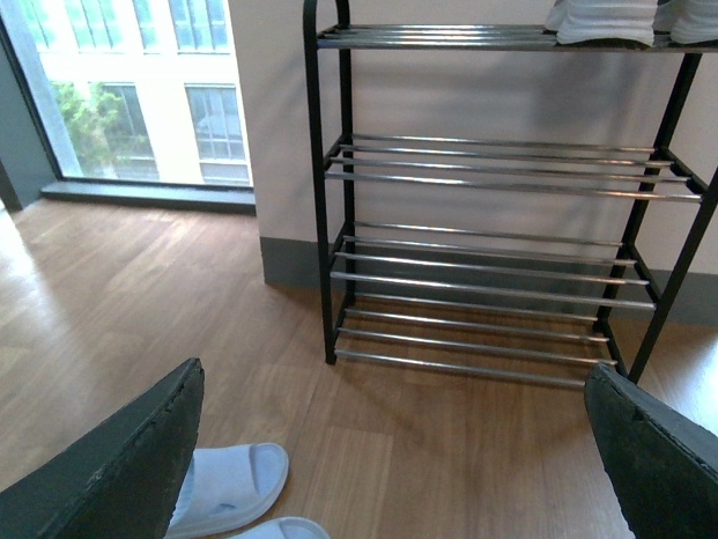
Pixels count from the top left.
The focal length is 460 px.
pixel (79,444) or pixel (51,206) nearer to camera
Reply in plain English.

The nearer one is pixel (79,444).

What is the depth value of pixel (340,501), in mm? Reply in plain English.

Somewhere near 633 mm.

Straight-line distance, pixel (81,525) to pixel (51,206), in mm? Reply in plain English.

Roughly 1661 mm in a straight line.

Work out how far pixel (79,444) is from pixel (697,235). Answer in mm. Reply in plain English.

Estimated: 645 mm.

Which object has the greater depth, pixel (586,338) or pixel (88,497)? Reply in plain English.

It's pixel (586,338).

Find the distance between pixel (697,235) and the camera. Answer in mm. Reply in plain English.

Around 536 mm.

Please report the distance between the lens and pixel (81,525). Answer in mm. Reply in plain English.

Pixel (81,525) sits about 61 mm away.

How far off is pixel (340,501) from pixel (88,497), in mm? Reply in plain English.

It comes to 641 mm.

